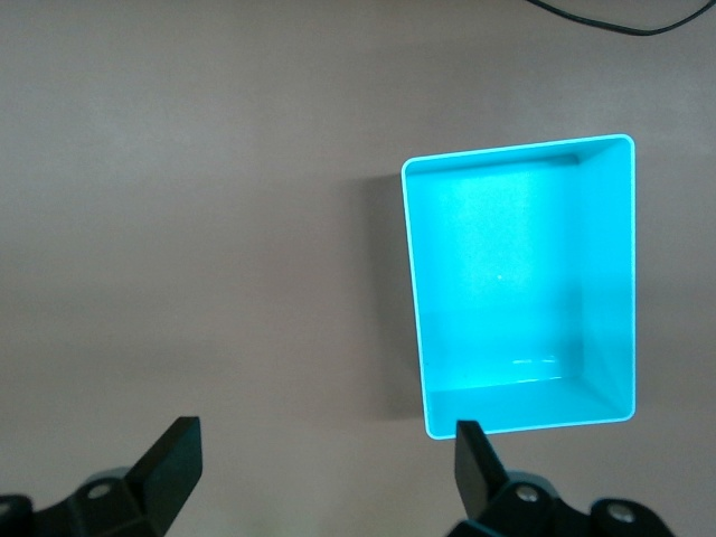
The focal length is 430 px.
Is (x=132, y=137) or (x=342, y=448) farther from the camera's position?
(x=342, y=448)

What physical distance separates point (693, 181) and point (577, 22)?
242 mm

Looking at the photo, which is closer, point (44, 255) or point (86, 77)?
point (86, 77)

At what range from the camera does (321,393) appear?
59.2 centimetres

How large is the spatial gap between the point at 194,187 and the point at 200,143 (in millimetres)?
55

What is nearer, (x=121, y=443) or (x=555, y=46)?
(x=555, y=46)

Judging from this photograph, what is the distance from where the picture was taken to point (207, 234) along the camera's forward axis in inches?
22.05

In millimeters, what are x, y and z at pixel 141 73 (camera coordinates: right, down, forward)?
(-270, -243, 529)

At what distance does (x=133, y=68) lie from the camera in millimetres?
528

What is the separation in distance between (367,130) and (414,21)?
0.137 meters

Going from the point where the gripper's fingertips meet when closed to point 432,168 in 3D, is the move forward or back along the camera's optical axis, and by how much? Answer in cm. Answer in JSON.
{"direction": "forward", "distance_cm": 34.3}

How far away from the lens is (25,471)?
0.622 m

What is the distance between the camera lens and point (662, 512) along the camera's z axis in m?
0.606

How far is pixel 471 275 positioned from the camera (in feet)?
1.848

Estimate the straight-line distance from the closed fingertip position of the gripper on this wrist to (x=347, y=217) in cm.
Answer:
40.9

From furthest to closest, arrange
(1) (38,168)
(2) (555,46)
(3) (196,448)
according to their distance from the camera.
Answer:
(1) (38,168), (2) (555,46), (3) (196,448)

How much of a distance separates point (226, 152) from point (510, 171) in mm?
357

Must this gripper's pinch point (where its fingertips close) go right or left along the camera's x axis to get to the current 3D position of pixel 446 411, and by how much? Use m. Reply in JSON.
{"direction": "right", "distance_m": 0.119}

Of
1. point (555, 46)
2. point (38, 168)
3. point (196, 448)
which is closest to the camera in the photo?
point (196, 448)

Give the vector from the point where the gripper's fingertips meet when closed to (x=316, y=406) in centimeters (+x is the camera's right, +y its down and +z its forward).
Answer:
(-5.1, 12.8, 43.1)

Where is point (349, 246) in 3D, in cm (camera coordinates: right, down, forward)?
(-1.5, -3.0, 55.8)

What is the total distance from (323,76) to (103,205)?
1.075 ft

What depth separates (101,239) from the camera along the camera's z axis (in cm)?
56.4

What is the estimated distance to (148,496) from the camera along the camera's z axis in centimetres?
11.4

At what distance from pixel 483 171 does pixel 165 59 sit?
41.6 centimetres

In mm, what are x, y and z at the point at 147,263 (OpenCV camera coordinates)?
(-282, -9, 568)

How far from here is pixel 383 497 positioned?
615mm
